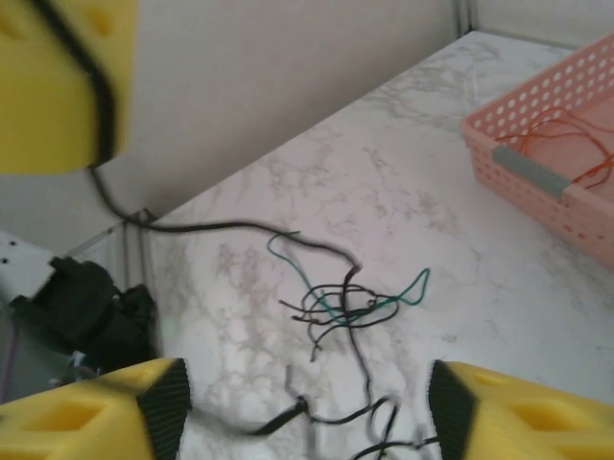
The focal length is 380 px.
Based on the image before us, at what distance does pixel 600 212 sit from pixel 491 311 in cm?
11.8

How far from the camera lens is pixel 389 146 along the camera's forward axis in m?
0.561

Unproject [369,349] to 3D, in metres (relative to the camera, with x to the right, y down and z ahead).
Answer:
(0.059, 0.111, 0.359)

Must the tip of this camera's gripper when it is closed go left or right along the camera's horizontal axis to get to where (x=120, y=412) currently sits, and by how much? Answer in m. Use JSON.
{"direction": "left", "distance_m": 0.033}

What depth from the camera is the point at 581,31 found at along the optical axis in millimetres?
557

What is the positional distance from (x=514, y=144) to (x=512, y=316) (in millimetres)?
220

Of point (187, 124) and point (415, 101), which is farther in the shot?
point (187, 124)

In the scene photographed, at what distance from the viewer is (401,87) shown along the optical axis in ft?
2.178

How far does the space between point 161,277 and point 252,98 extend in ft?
1.149

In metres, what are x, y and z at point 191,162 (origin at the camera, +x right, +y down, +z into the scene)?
(-0.213, -0.130, 0.697)

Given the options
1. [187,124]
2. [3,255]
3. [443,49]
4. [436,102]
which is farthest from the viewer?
[443,49]

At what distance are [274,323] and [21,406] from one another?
36.2 cm

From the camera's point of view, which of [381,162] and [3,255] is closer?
[3,255]

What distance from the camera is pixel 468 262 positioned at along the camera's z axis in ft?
1.252

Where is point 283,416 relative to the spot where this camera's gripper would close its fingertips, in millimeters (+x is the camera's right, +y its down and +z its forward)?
(-22, 133, 253)

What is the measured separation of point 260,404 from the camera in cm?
36.2

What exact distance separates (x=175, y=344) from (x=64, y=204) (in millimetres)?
377

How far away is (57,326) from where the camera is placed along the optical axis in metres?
0.363

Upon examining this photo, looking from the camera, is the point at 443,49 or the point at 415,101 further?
the point at 443,49

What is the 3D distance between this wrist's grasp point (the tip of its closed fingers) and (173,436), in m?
0.033

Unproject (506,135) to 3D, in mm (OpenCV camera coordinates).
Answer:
(228, -112, 431)

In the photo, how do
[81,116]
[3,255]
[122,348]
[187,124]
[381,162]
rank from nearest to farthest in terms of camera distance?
[81,116] → [3,255] → [122,348] → [381,162] → [187,124]

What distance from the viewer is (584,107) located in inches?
17.63

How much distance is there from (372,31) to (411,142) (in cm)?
28.6

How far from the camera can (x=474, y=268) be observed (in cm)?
37.4

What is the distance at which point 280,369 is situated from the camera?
38.1cm

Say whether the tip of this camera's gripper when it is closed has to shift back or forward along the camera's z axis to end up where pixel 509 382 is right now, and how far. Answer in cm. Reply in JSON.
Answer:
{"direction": "back", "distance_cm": 1.7}
